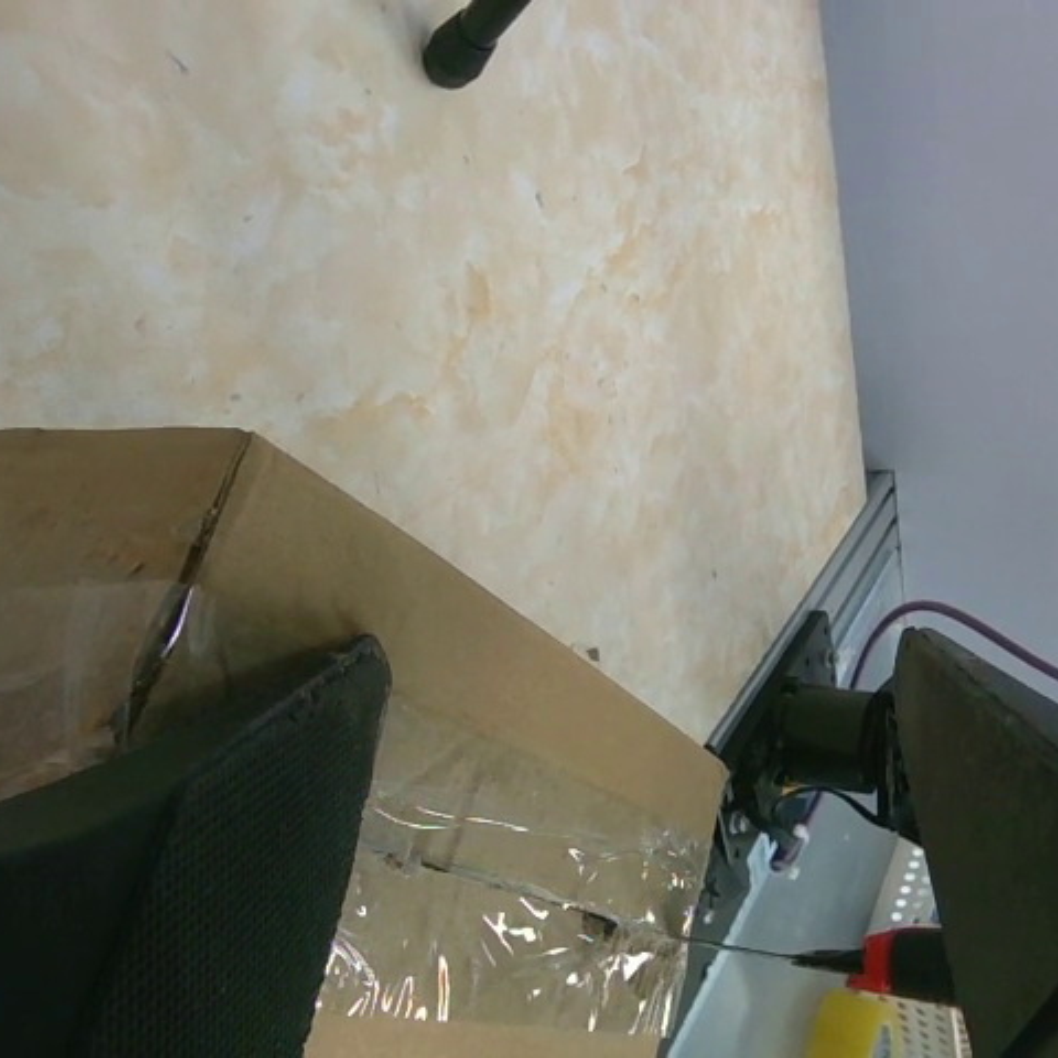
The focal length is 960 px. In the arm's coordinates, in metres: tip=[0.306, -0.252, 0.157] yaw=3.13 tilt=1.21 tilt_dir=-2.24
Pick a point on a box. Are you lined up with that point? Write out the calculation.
Box: at (34, 578)
Spot straight below the gripper: (475, 635)
Gap right in the picture ≈ -0.058 m
Gap up in the picture ≈ 0.012 m
Picture right, in the arm's axes = (cos(yaw), sin(yaw)) = (cos(3.13), sin(3.13)) = (-1.000, 0.012)
Picture up, in the arm's axes = (-sin(yaw), cos(yaw)) = (-0.012, -1.000)
Move = gap right × picture right + gap up × picture up = -0.058 × (-1.000, 0.012) + 0.012 × (-0.012, -1.000) = (0.058, -0.013) m
New position = tip + move = (0.306, -0.252) + (0.058, -0.013) = (0.364, -0.265) m
Distance to move = √(0.058² + (-0.013)²) = 0.059 m
Lined up (within 0.02 m)? 0.059 ≥ 0.02, so no
